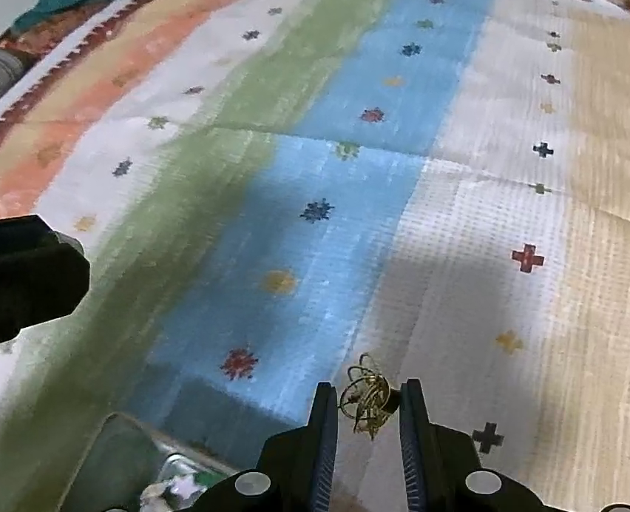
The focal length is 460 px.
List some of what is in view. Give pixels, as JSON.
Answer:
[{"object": "box", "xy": [133, 450]}, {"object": "small gold wire earring", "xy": [366, 396]}]

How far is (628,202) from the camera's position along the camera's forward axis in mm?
270

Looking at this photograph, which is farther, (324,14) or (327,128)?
(324,14)

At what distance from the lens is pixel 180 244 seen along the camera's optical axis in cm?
30.9

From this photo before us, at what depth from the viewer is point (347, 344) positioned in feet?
0.81

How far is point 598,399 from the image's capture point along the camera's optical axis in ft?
0.66

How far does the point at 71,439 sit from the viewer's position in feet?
0.76

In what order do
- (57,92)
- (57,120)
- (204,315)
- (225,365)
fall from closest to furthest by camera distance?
(225,365), (204,315), (57,120), (57,92)

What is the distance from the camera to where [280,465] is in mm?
85

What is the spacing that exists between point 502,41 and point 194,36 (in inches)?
14.13

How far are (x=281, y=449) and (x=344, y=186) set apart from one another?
246 mm

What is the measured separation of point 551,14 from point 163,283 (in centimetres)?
52.6

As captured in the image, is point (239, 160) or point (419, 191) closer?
point (419, 191)

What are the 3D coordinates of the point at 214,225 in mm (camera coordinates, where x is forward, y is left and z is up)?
(316, 71, 22)

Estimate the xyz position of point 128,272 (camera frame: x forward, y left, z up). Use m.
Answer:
(0.301, 0.131, -0.010)

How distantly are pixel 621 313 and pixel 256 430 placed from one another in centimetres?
22.3

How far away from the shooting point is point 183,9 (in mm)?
574

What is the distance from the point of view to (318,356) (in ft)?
0.81
